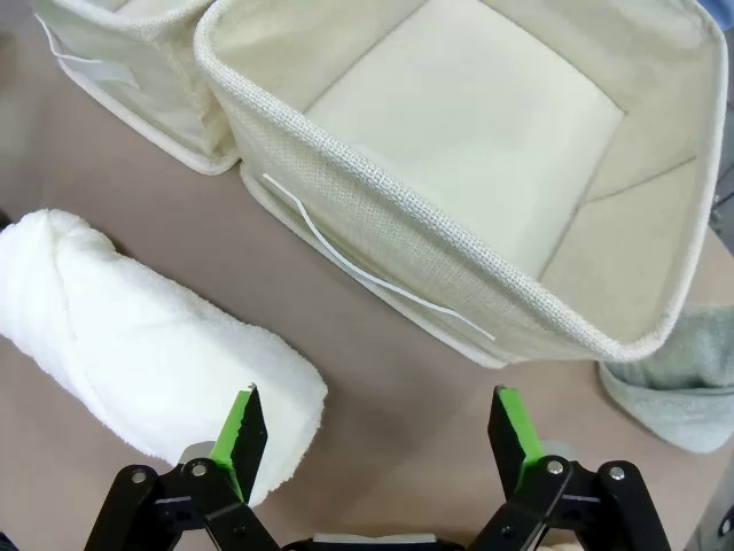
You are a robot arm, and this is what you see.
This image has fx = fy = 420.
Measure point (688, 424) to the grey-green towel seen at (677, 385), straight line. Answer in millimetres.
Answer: 71
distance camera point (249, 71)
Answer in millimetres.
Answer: 178
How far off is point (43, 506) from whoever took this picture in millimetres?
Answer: 204
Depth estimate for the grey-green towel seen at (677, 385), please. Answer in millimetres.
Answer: 191
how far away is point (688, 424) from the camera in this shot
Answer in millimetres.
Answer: 222
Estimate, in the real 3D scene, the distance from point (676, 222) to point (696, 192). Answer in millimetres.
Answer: 18
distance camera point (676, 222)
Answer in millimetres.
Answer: 158
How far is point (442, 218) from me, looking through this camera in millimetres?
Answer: 124
